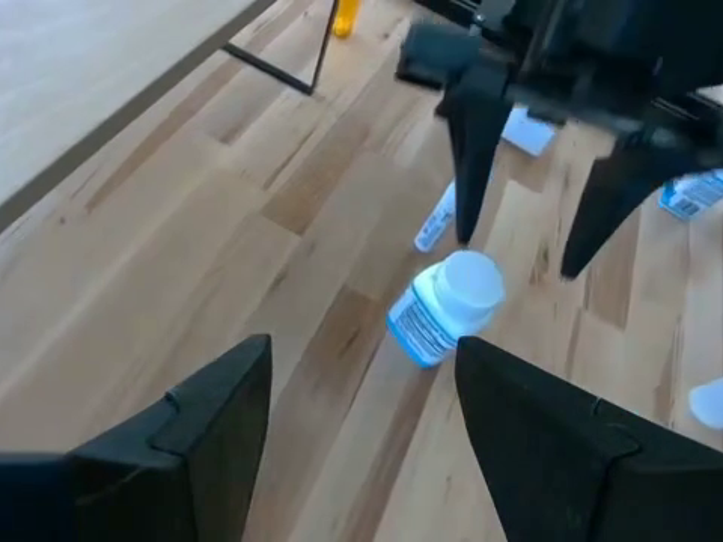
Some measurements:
(1) Find the real distance, not the image one, between the white bottle at (443,309) and the white cap at (470,292).
Solution: roughly 2.0 cm
(2) need width of the white cap at (470,292)
Solution: roughly 3.8 cm
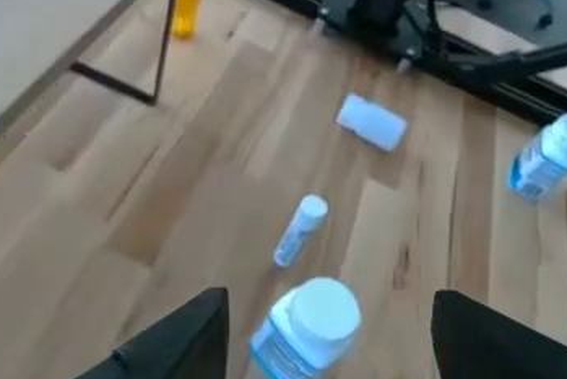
(3) Find the real distance, not the image one, between the white cap at (324,306) and the vial at (312,210).
Solution: roughly 7.7 cm
(4) need width of the white bottle at (301,340)
Solution: roughly 4.9 cm
